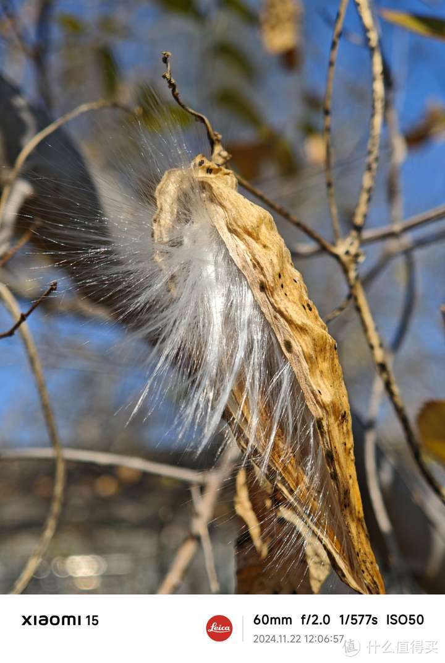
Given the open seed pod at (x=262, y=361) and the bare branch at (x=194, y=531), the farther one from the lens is the bare branch.
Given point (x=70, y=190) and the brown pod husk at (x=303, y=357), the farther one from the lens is point (x=70, y=190).
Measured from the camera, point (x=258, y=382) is 186 millimeters away.
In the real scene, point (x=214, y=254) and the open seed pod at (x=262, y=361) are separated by 23 millimeters, point to point.
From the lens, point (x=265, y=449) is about 182 millimeters away.
